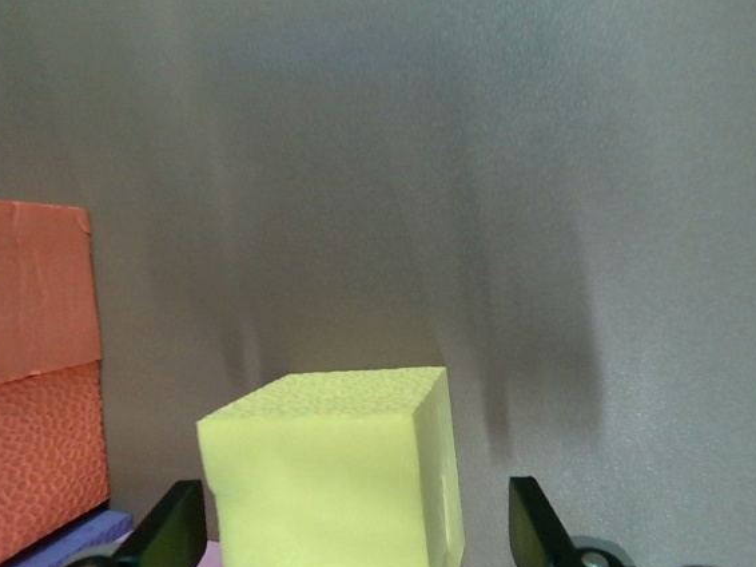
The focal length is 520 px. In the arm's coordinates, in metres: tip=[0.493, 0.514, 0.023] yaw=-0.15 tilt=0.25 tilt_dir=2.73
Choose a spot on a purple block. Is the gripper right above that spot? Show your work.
Purple block: at (34, 566)
Where the gripper would land: (357, 486)
Gap right in the image: about -0.111 m
Gap up in the image: about -0.031 m
Image right, in the arm's axes = (cos(yaw), sin(yaw)) = (cos(-0.15), sin(-0.15)) = (0.989, -0.149)
Image up, in the arm's axes = (-sin(yaw), cos(yaw)) = (0.149, 0.989)
Move = gap right * image right + gap up * image up = -0.111 * (0.989, -0.149) + (-0.031) * (0.149, 0.989) = (-0.114, -0.014) m
Goal = tip + move = (0.493, 0.514) + (-0.114, -0.014) = (0.379, 0.500) m
Distance to move = sqrt((-0.114)^2 + (-0.014)^2) = 0.115 m
Lined up (within 0.02 m)? 0.115 >= 0.02, so no
